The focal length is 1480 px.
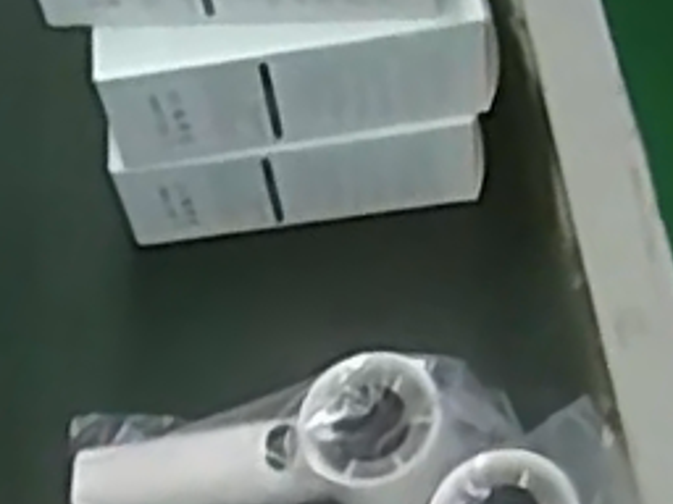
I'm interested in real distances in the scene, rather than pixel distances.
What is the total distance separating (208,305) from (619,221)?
0.21m

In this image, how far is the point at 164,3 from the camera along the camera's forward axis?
62.0cm

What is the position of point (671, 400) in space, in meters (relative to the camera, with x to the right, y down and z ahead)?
(0.144, 0.064, 0.629)

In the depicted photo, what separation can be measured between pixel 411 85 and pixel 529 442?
17.1 cm

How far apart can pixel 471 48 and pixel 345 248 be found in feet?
0.44

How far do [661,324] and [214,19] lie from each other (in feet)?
0.77

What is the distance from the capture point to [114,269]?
0.76 metres

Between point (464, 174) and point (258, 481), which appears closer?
point (258, 481)

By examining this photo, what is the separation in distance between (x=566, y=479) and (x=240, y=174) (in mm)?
220

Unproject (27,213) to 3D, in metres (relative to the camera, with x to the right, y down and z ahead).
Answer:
(-0.160, -0.019, 0.778)

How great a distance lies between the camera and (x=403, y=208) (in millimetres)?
706

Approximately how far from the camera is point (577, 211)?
2.259 ft

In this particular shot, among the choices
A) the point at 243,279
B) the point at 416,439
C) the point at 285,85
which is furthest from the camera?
the point at 243,279

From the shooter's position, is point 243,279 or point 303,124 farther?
point 243,279

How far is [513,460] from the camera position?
555 millimetres

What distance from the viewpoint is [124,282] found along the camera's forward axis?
29.78 inches

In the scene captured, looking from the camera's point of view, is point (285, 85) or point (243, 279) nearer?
point (285, 85)

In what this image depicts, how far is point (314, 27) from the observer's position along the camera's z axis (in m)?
0.62

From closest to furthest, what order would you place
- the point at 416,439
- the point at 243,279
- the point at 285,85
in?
the point at 416,439
the point at 285,85
the point at 243,279

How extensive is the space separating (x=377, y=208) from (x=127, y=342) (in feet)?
0.49

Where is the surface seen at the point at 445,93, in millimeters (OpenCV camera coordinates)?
(47, -68, 643)

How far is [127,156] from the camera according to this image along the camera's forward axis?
2.166ft

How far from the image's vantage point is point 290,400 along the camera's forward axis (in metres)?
0.60
